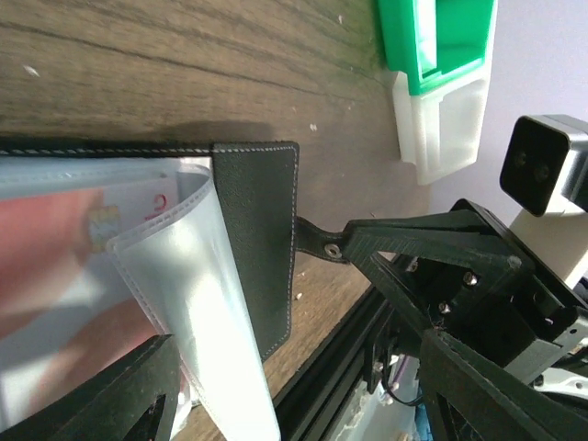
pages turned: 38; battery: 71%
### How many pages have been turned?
38 pages have been turned.

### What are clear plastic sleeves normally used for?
They are used to hold and protect papers, photos or cards.

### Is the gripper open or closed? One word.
Open

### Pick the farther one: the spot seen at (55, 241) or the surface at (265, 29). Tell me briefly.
That would be the surface at (265, 29).

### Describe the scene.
A black gripper reaches over a wooden surface where a dark folder-like item with light stitching holds clear plastic sleeves. One of the plastic sheets is curled up near the gripper. Green and white plastic containers sit near the far edge, with a pale floor beyond.

